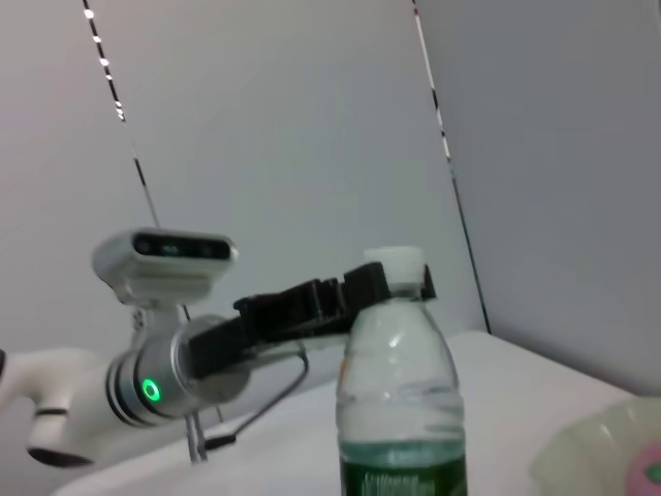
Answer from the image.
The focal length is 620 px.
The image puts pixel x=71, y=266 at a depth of seven hundred sixty-four millimetres.
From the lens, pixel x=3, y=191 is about seven hundred thirty-two millimetres away.
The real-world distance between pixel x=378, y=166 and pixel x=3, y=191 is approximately four hundred sixty-four millimetres.
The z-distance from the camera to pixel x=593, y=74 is five hundred eighty-five millimetres.
